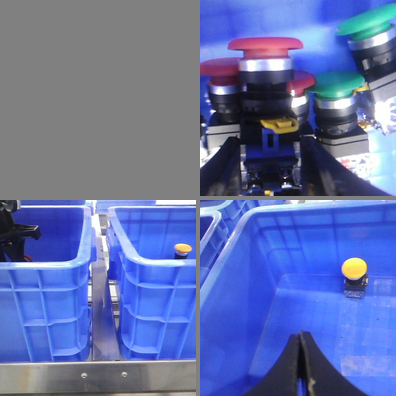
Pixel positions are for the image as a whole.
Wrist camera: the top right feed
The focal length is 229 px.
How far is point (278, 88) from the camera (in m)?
0.12
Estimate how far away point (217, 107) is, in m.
0.14
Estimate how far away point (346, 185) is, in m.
0.07
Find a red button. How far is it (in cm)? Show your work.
Location: (265, 44)
Edge pixels: (228, 48), (301, 48)
Apparent size = 301 - 228 = 73 px
Actual size ~ 3.9 cm
Distance from the camera = focal length * actual size / apparent size = 229 * 3.9 / 73 = 12.2 cm
